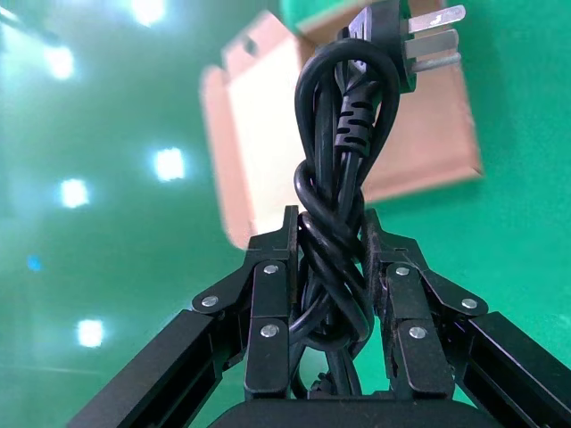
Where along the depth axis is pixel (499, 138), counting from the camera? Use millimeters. Roughly 442 mm.
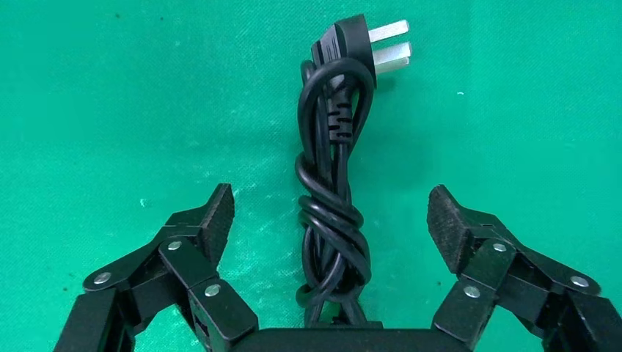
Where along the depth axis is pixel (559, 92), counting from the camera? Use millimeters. Roughly 194 mm.
